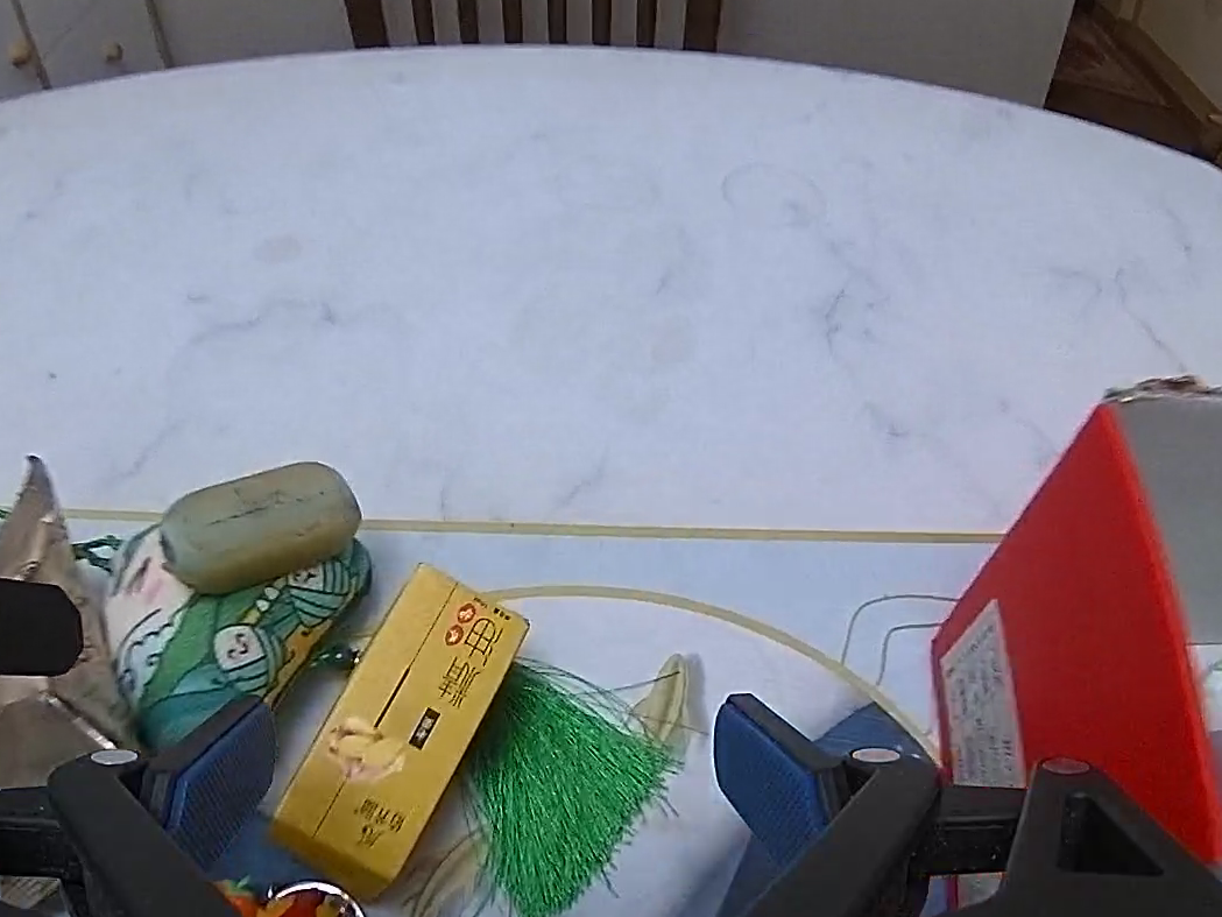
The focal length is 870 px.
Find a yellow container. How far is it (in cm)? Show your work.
Pixel: (359, 804)
Edge pixels: (338, 700), (457, 767)
Span in pixels = √((457 − 338)² + (767 − 700)²) = 137 px
True span ≈ 3.0 cm
Depth = focal length × true span / span in pixels = 870 × 3.0 / 137 = 19.1 cm
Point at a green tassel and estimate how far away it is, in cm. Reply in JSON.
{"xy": [565, 768], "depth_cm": 21.3}
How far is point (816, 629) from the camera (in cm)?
23.2
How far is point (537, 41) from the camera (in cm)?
95.1
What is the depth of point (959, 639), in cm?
20.3
